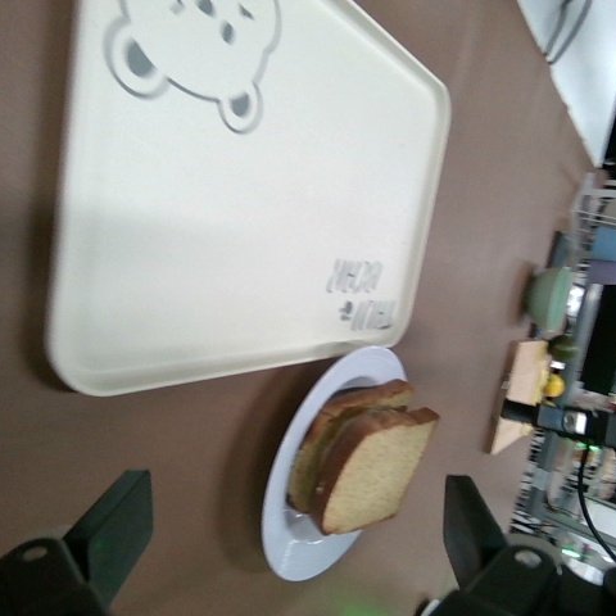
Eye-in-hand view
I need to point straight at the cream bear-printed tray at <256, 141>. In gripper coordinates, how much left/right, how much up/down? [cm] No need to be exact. 4 to the left; 16 up
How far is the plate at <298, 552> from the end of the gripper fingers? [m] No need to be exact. 0.30
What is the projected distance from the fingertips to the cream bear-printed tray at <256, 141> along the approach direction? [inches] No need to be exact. 7
